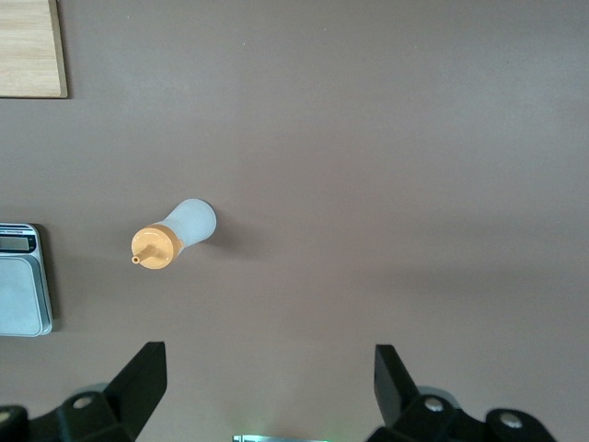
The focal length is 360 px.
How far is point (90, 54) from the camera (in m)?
0.53
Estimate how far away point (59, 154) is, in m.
0.57
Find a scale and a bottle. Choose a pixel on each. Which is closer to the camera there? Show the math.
Scale: at (25, 308), depth ≈ 60.1 cm
Bottle: at (190, 223), depth ≈ 49.2 cm
Compare the depths: 49.2 < 60.1
Closer to the camera: bottle
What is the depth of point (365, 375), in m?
0.63
